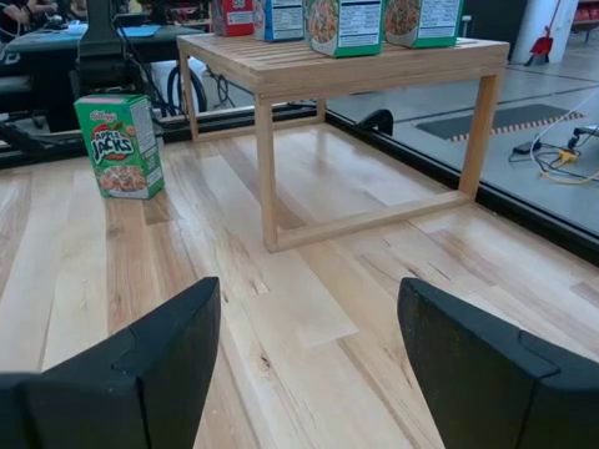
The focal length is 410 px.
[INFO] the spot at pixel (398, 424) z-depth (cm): 23.9
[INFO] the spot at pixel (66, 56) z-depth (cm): 95.1
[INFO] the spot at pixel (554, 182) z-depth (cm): 235.5
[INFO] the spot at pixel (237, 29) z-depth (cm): 55.7
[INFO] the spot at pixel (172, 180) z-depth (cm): 55.8
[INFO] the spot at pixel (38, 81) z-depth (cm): 95.4
